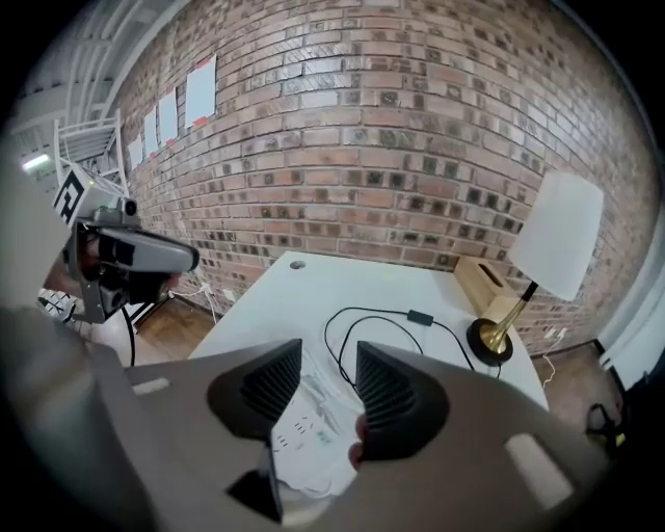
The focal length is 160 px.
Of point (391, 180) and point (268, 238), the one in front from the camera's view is point (391, 180).
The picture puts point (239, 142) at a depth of 44.2 centimetres.
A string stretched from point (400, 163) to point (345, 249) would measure 34.3 centimetres.
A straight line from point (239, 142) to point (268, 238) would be 39.6 centimetres long.
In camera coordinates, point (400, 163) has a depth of 39.3 centimetres.
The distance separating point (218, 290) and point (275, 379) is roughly 117.1 centimetres.
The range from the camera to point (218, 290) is 94.8 centimetres.
